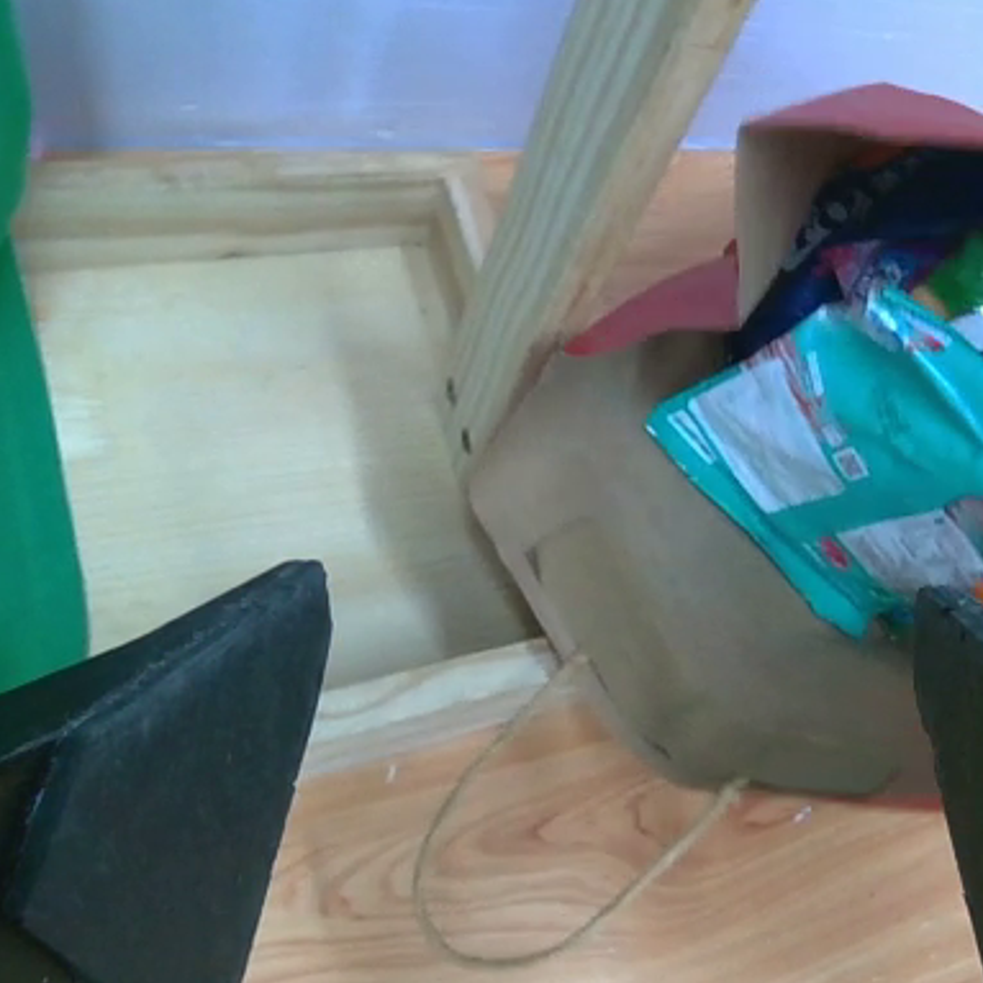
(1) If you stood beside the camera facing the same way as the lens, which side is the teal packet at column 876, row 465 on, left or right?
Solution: Right.
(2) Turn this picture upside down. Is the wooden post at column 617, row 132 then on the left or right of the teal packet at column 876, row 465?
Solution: Right.
